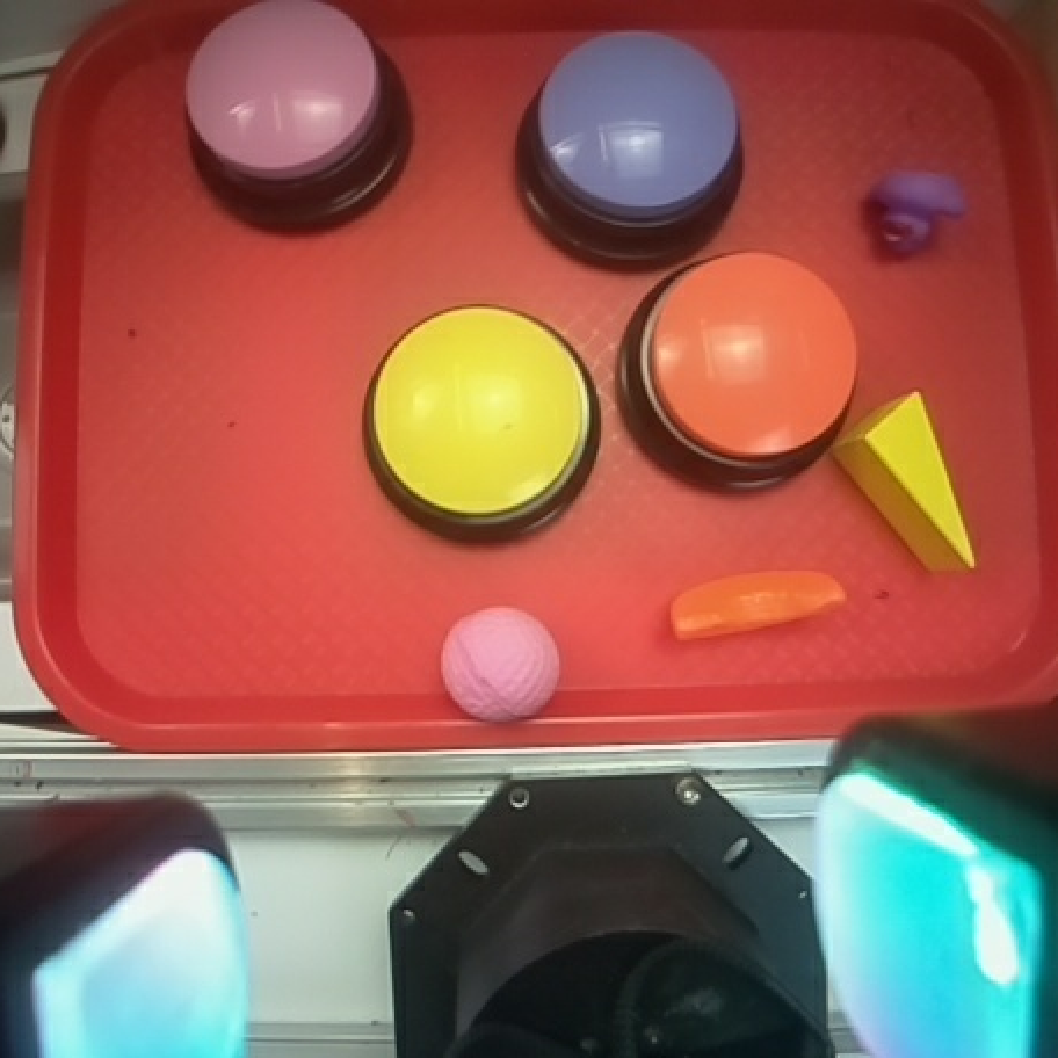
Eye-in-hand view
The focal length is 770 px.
> What's the depth to the red tray at (203, 629)? A rough figure will do. Tell me briefly.
Roughly 285 millimeters from the viewpoint.
> What is the distance between the camera and the orange button at (750, 363)? A rough figure will do. Tell me briefly.
Close to 258 millimeters.
> Measure the width of the yellow wedge at (910, 474) from the image. A rough figure will do. Tell me briefly.
Probably around 29 millimeters.
